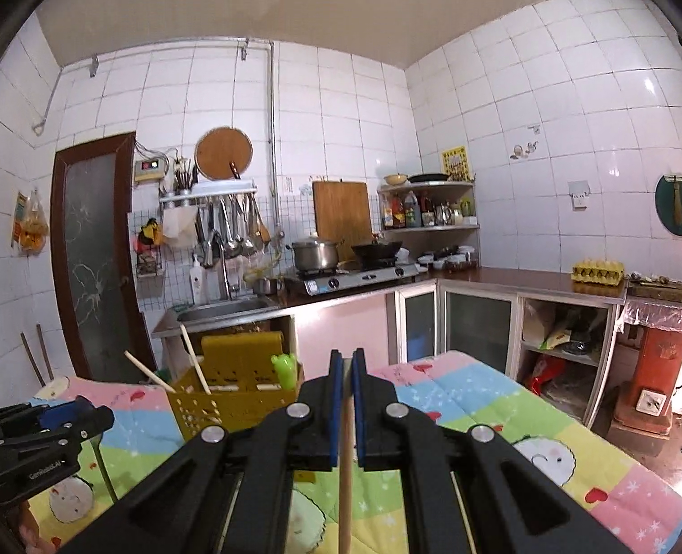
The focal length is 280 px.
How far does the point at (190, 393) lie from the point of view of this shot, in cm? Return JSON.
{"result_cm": 24.2}
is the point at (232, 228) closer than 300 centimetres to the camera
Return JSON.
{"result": true}
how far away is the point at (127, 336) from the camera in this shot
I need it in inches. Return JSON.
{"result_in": 50.9}
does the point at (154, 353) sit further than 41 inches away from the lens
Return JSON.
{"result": true}
